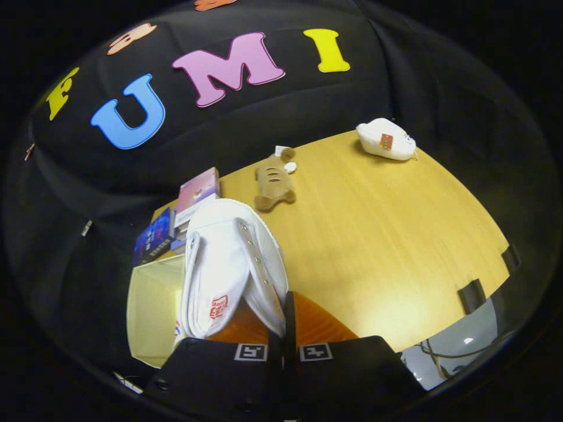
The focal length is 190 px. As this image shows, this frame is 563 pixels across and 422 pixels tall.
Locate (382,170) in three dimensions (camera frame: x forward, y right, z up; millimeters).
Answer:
(521, 308, 146)

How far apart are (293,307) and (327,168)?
575 mm

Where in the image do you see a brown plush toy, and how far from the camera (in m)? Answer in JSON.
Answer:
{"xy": [275, 181], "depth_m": 0.546}

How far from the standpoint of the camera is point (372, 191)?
48.0 cm

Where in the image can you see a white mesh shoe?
[231,264]

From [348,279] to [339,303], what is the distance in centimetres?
5.8

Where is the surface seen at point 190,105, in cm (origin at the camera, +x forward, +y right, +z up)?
(56.4, -34.2, 46.3)

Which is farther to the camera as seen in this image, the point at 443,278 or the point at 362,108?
the point at 362,108

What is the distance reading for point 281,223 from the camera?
1.685 feet

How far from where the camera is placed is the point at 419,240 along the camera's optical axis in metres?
0.335

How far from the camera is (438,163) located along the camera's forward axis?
45.1cm

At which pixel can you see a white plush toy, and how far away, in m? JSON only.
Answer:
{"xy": [386, 139], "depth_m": 0.441}

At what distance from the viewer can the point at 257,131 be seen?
2.364 feet

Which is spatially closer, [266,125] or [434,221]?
[434,221]

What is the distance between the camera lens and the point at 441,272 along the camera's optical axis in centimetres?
26.2

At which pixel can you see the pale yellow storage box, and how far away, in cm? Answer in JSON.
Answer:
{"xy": [153, 304], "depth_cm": 33.5}

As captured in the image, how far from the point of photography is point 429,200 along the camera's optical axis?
388 millimetres

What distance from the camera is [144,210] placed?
862 millimetres

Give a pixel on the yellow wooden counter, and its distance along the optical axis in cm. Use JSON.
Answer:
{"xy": [385, 247], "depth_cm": 35.9}

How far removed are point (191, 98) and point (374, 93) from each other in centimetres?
83.3

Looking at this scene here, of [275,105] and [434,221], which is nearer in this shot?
[434,221]

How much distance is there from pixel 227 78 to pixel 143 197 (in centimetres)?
75.7
